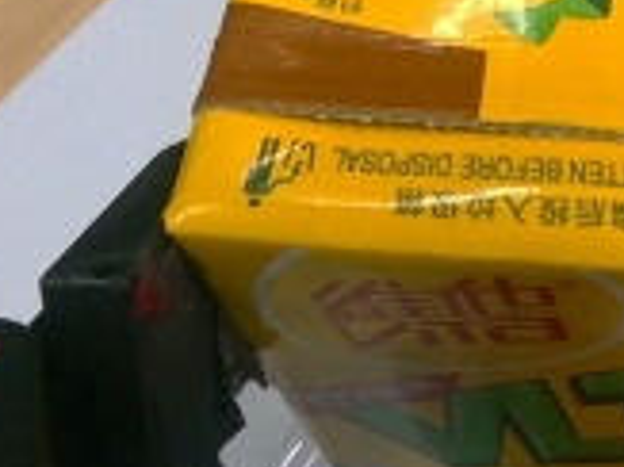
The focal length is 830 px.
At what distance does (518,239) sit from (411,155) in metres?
0.01

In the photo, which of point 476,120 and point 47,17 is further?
point 47,17

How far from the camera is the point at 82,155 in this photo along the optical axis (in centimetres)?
34.4

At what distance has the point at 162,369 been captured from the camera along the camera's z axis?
0.240ft

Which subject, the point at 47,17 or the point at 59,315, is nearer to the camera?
the point at 59,315

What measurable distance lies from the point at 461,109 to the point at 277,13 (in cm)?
1.9

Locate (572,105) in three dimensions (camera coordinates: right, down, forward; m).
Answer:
(0.021, -0.010, 0.065)

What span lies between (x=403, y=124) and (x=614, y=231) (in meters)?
0.02

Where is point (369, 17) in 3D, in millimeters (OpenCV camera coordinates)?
(5, -19, 72)

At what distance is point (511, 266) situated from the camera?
0.06m

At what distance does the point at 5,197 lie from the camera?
1.125 ft

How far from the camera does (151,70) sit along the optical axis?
1.163ft

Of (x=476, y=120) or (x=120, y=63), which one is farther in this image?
(x=120, y=63)

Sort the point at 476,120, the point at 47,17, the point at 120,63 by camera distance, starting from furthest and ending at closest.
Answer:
the point at 47,17
the point at 120,63
the point at 476,120

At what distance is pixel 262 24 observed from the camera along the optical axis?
0.241 ft

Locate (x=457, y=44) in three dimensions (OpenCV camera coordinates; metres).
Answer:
(0.012, -0.016, 0.069)

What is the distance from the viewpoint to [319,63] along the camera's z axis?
0.233 ft

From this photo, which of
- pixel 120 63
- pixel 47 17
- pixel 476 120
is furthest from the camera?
pixel 47 17

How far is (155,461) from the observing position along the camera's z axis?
2.94 inches

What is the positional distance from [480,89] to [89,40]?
0.33 m

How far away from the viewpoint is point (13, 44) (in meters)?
0.40
